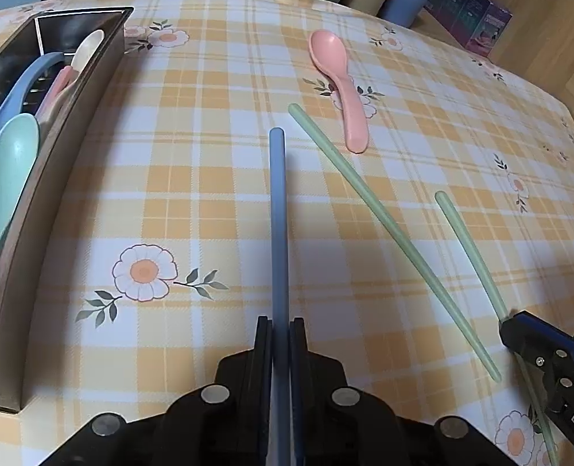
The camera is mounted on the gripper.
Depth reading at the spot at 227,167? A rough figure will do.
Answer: approximately 20 centimetres
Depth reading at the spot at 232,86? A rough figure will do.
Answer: approximately 25 centimetres
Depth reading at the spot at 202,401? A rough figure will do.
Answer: approximately 8 centimetres
